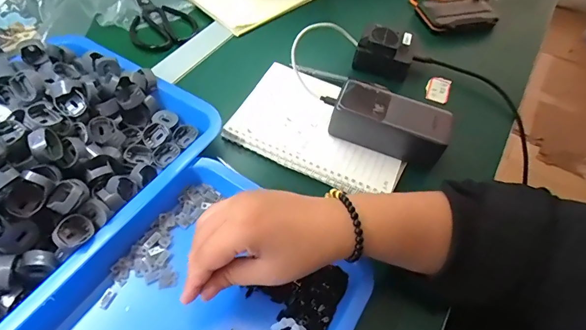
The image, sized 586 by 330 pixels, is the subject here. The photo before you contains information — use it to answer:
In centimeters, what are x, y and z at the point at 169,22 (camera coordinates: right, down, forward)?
(-18.2, -21.0, 57.8)

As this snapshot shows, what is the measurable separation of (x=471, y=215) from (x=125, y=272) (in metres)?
0.31

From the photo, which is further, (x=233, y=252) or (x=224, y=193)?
(x=224, y=193)

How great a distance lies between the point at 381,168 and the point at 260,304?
0.666ft

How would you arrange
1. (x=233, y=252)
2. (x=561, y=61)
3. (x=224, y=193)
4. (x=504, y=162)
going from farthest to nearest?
(x=561, y=61)
(x=504, y=162)
(x=224, y=193)
(x=233, y=252)

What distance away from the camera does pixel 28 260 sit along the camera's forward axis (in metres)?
0.32

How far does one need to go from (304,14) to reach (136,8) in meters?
0.27

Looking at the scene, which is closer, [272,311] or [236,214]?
[236,214]

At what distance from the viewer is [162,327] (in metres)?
0.33

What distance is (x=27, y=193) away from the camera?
12.50 inches

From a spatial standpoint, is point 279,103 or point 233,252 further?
point 279,103

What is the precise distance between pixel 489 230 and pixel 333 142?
190mm

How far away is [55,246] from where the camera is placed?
32.7cm

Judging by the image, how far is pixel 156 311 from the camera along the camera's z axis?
33.9 centimetres

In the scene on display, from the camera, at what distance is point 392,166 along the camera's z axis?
45.6 cm

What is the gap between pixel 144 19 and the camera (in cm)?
57.3

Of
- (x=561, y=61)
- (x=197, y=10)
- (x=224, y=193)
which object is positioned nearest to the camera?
(x=224, y=193)

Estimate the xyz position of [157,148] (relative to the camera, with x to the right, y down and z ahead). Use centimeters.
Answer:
(-14.6, -1.8, 42.5)

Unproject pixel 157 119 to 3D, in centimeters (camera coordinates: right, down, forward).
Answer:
(-15.1, -5.1, 44.0)

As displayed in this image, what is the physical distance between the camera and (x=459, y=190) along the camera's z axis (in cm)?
35.8

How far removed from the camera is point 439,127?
43.0 cm

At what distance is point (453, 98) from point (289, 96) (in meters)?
0.24

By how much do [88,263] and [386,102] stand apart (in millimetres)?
338
